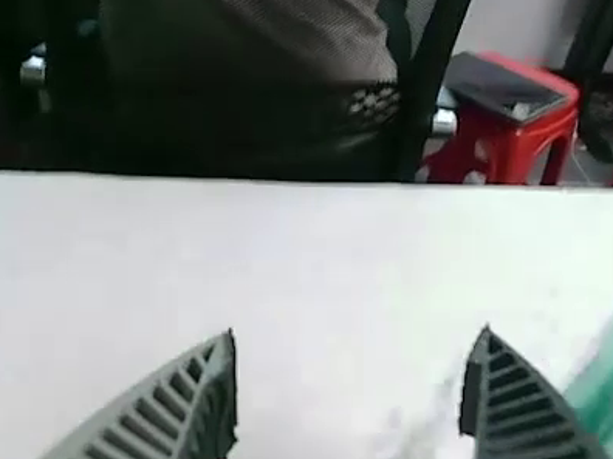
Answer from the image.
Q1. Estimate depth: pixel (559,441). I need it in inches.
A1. about 3.8 in

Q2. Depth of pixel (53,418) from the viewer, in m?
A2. about 0.336 m

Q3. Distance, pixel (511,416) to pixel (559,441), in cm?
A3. about 0.7 cm

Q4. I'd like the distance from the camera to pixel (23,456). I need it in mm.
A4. about 320 mm

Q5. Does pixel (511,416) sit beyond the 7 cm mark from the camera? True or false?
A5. true

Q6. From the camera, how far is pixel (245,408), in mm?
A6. about 352 mm

